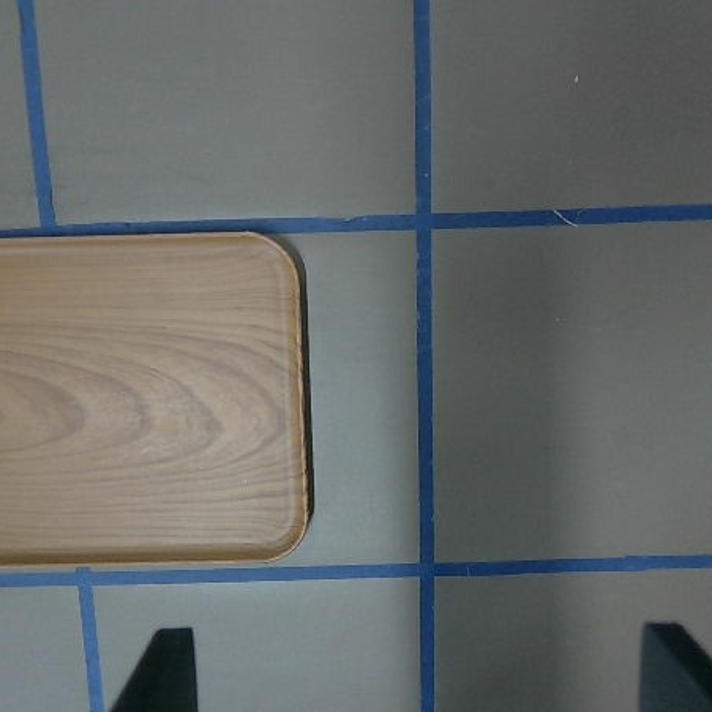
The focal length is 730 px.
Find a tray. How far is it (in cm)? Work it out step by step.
Pixel: (84, 398)
Opposite edges: (73, 239), (80, 562)
Apparent span = sqrt((80 - 73)^2 + (562 - 239)^2) = 323 px
True span ≈ 22.4 cm
Depth = focal length * true span / apparent span = 730 * 22.4 / 323 = 50.6 cm
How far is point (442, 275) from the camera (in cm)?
47.7
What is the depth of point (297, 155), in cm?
46.4
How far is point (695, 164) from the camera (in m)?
0.464
